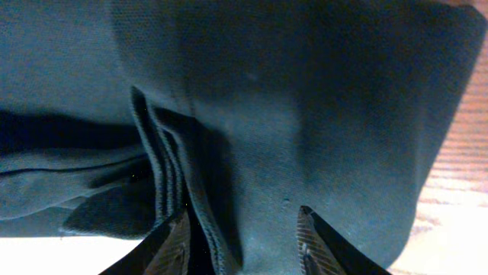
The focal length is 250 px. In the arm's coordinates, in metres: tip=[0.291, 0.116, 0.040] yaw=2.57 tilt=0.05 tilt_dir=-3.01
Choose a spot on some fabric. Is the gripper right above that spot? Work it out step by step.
Fabric: pixel (288, 98)
Going straight down, the gripper lands at: (239, 177)
Offset right in the image ≈ 0.023 m
Offset up in the image ≈ 0.041 m
Image right, in the arm's axes = (cos(yaw), sin(yaw)) = (cos(2.57), sin(2.57)) = (-0.841, 0.541)
Image up, in the arm's axes = (-sin(yaw), cos(yaw)) = (-0.541, -0.841)
Move = offset right * image right + offset up * image up = 0.023 * (-0.841, 0.541) + 0.041 * (-0.541, -0.841) = (-0.042, -0.022) m
Target = tip + move = (0.291, 0.116) + (-0.042, -0.022) = (0.249, 0.094) m
Length of the move = sqrt((-0.042)^2 + (-0.022)^2) = 0.047 m
Lined up (within 0.02 m)? 0.047 >= 0.02, so no
